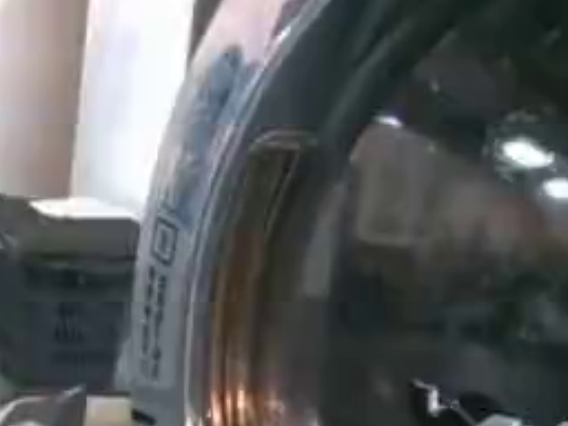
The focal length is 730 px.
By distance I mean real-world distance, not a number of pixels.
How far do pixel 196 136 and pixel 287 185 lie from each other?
2.04 inches

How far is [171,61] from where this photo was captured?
1.751 metres

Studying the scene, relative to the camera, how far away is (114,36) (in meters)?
1.943

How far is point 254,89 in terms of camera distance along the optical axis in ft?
1.049

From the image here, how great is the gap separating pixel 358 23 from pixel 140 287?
0.177m

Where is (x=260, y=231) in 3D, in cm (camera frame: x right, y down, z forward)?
(-1.3, 1.0, 36.6)

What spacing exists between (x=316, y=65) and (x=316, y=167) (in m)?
0.062

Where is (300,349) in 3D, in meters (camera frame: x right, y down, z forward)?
(0.008, 0.075, 0.402)

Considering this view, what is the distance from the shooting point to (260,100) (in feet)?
1.056

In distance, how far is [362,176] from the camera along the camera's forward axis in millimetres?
386

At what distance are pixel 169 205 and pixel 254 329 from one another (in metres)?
0.080

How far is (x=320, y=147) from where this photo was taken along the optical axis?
362mm

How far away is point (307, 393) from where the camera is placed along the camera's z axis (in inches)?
16.07

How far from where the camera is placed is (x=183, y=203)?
1.155ft

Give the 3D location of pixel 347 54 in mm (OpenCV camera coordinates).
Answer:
(27, -70, 328)

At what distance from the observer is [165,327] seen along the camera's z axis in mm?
363
